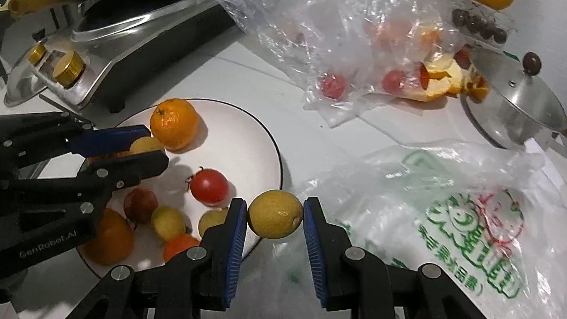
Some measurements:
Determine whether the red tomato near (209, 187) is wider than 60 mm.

no

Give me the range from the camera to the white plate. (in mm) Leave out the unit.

220

